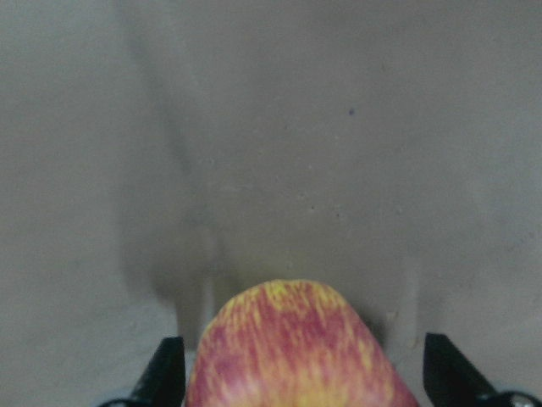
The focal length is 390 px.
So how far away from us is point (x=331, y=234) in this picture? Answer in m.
Around 0.138 m.

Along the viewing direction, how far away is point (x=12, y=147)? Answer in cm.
Roughly 13.1 cm from the viewpoint.

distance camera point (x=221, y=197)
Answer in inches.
It's 5.3 in away.

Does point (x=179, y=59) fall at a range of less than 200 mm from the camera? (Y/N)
Y

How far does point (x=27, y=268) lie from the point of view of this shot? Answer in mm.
135 mm, roughly.

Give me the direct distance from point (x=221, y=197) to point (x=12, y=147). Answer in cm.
Close to 7.2 cm.

